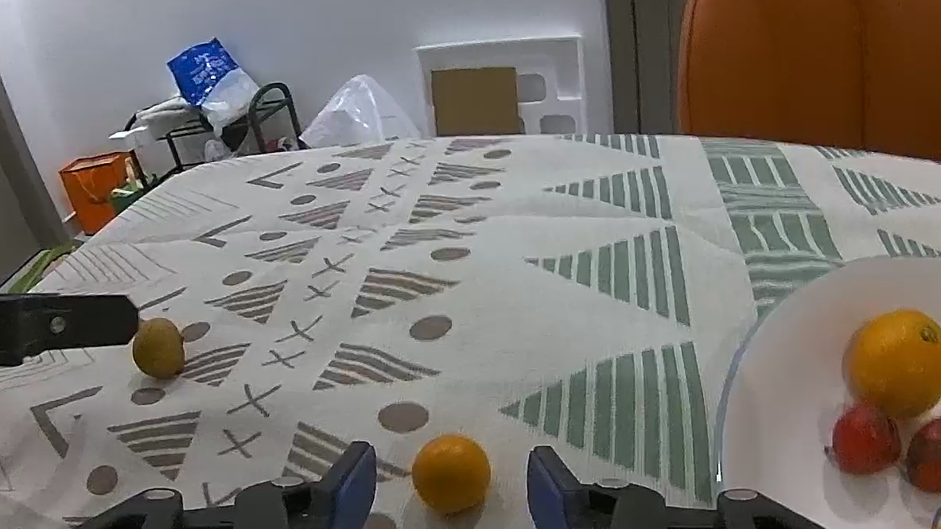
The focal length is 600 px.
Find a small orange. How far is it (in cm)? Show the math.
Pixel: (451, 473)
Opposite edges: (437, 435), (466, 513)
Size in pixels = √((466 - 437)² + (513 - 435)²) = 83 px
Real size ≈ 2.6 cm
Depth = focal length · real size / size in pixels = 600 · 2.6 / 83 = 18.8 cm
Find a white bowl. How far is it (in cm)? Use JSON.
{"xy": [790, 347], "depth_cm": 17.0}
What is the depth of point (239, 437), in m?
0.219
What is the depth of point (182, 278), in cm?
33.2
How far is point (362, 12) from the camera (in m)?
1.544
